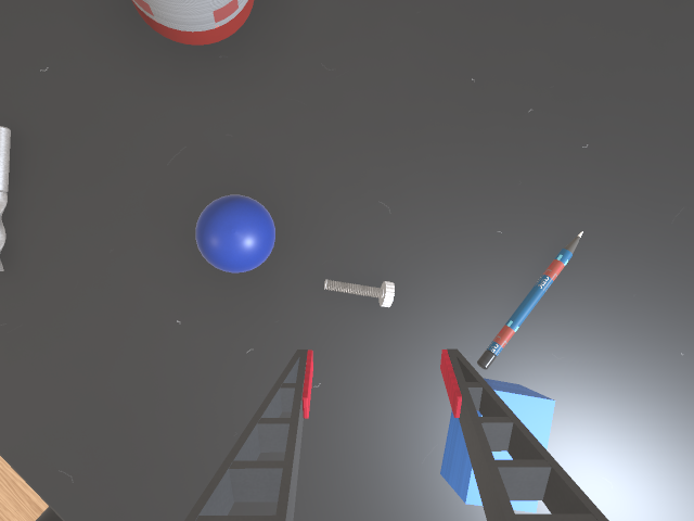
Of the ball @ (235,233) and the pen @ (527,304), which one is farther from the camera? Answer: the pen
Work out whether the spot at (37,482) or the spot at (572,332) is the more distant one. Answer: the spot at (572,332)
Give me the direct distance from the bolt @ (364,290) to the ball @ (235,233). In centimeters, please. A rough figure will do. Spell it out. Answer: eight centimetres
What is the depth value of the bolt @ (364,290) (centimeters)? A rough figure will do. Spell it out. Answer: twenty-six centimetres
Measure the pen @ (527,304) to the spot at (320,163), straight line. In centimeters, please. A rough figure will do. Spell it out. Answer: fifteen centimetres
I'm checking: the spot at (320,163) further than 40 centimetres from the camera? (yes/no) Answer: no
i need the depth for the spot at (656,458)
In centimeters, please. A rough figure will do. Spell it out. Answer: thirty centimetres
Can you estimate how far the spot at (23,47) is from the spot at (656,458) (centimeters)? A rough figure will do. Spell it out. Answer: forty-four centimetres
